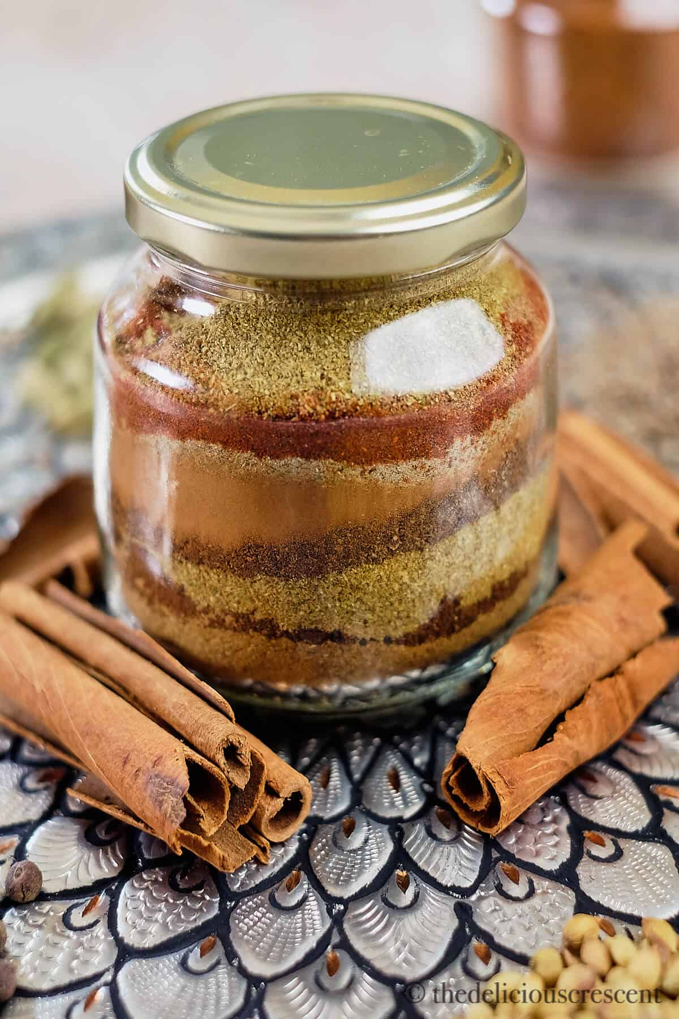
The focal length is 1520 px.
Input: Before I do anything, I need to know how wide the cinnamon stick at column 556, row 673 is.
Output: Probably around 2.3 centimeters.
Input: Before I do anything, I need to know how wide the glass spice jar at column 329, row 401 is.
Output: Probably around 7.3 centimeters.
Input: how big is the gold metal lid lengthwise
Output: around 6.3 centimeters
Input: Give me the depth of the cinnamon stick at column 556, row 673.
Output: Its depth is about 26.2 centimeters.
